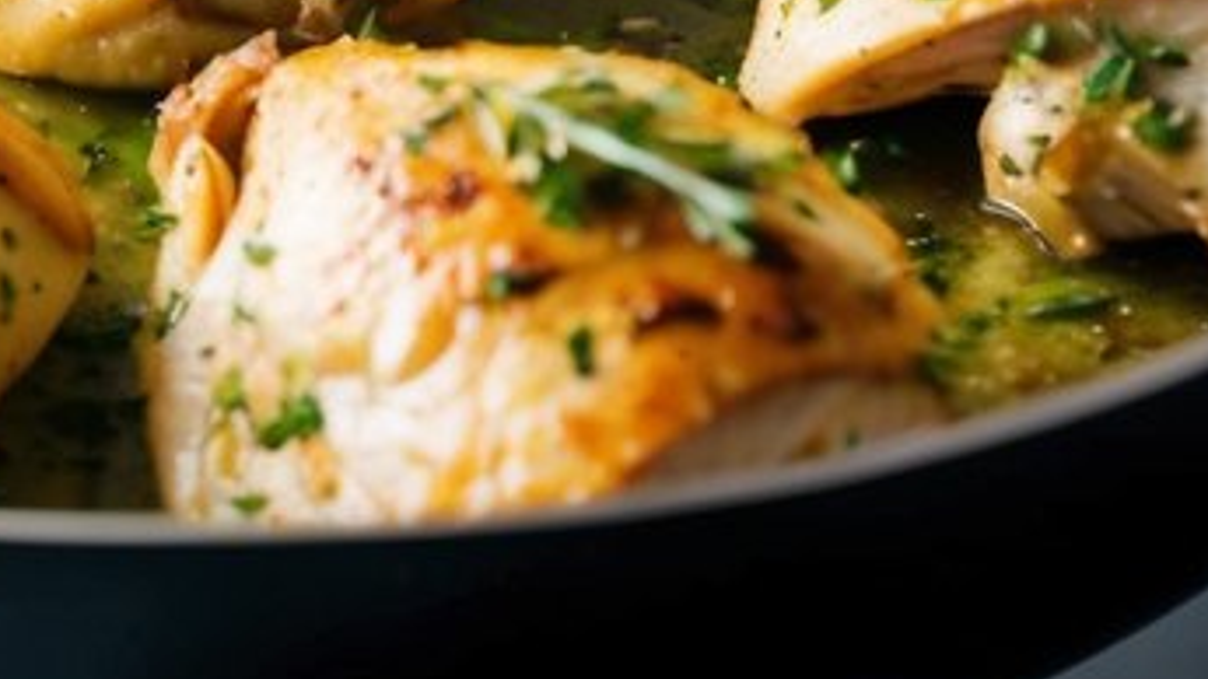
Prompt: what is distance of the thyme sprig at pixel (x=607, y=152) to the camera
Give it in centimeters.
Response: 73.3 centimeters

